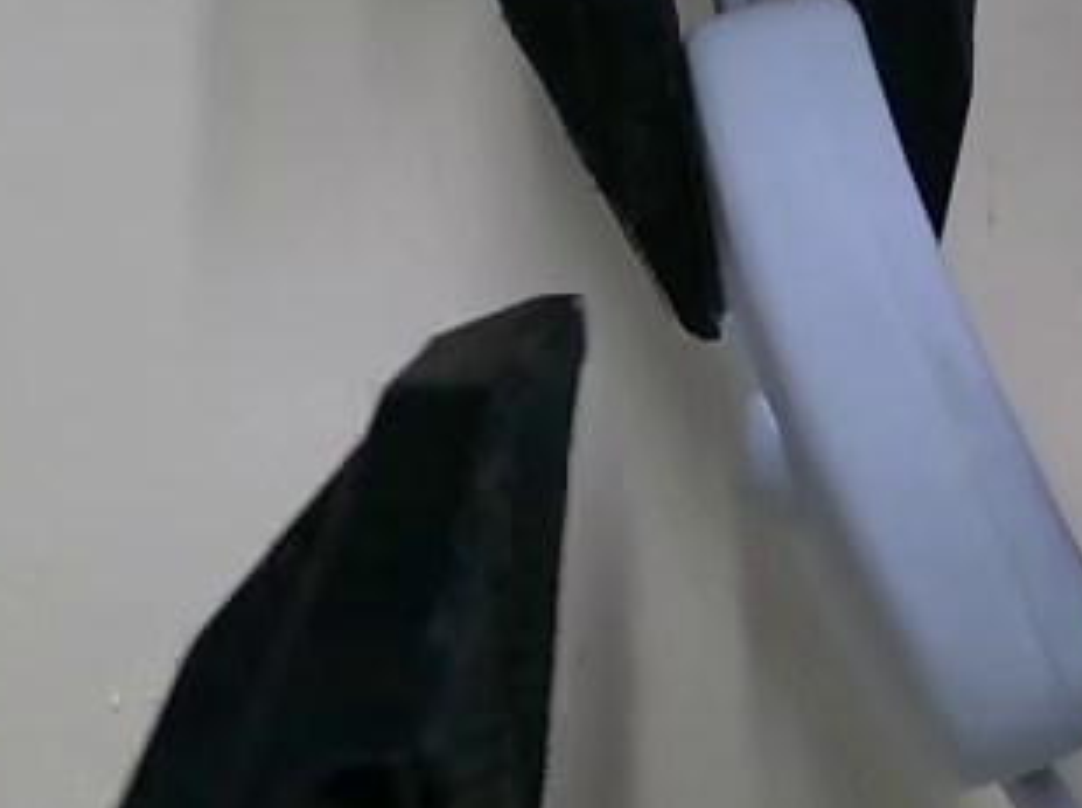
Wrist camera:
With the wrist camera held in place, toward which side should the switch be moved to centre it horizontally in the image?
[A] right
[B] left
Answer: B
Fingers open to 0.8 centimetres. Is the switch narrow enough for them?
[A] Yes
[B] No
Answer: B
